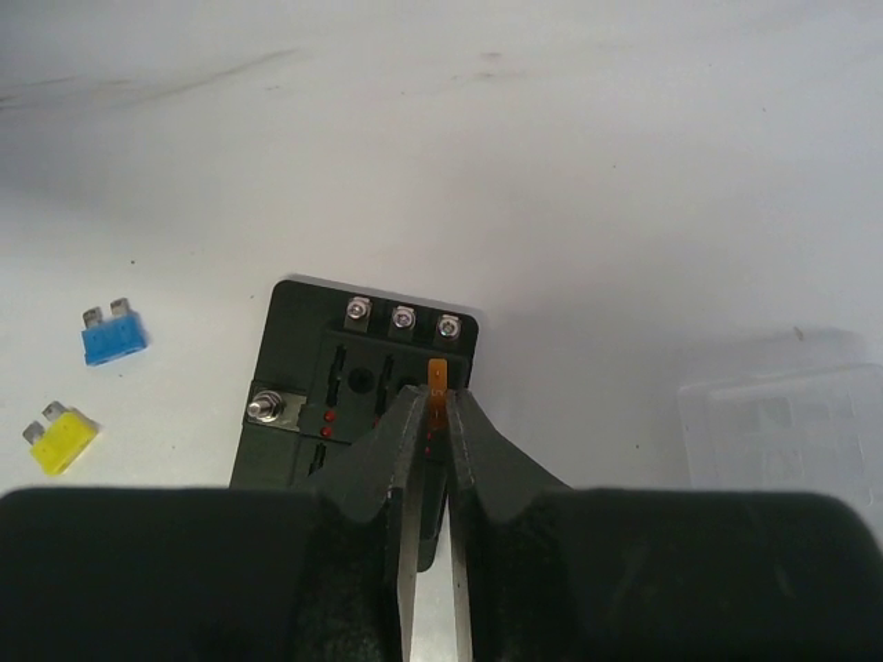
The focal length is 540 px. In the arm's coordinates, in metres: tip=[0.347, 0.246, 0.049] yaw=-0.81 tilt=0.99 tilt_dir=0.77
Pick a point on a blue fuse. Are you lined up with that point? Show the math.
Blue fuse: pixel (112, 338)
Going straight down, the gripper lands at: (424, 399)
Gap right in the picture ≈ -0.108 m
Gap up in the picture ≈ 0.020 m
Picture right, in the arm's axes = (cos(yaw), sin(yaw)) = (cos(-0.81), sin(-0.81)) = (0.689, -0.724)
Picture up, in the arm's axes = (-sin(yaw), cos(yaw)) = (0.724, 0.689)
Move = gap right × picture right + gap up × picture up = -0.108 × (0.689, -0.724) + 0.020 × (0.724, 0.689) = (-0.060, 0.092) m
Target = tip + move = (0.347, 0.246) + (-0.060, 0.092) = (0.287, 0.338) m
Length of the move = √((-0.060)² + 0.092²) = 0.110 m
Lined up (within 0.02 m)? 0.110 ≥ 0.02, so no
